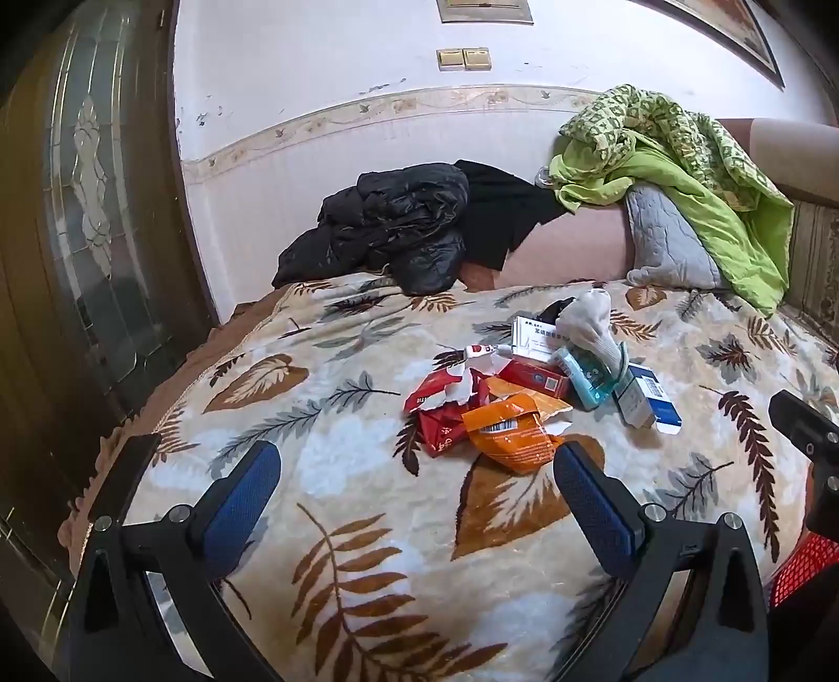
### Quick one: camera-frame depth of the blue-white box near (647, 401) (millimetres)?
Close to 250 millimetres.

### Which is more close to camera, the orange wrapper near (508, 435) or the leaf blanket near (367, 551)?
Should be the leaf blanket.

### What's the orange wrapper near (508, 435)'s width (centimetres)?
Something like 5.5 centimetres.

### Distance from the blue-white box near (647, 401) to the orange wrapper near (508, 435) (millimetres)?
The distance is about 150 millimetres.

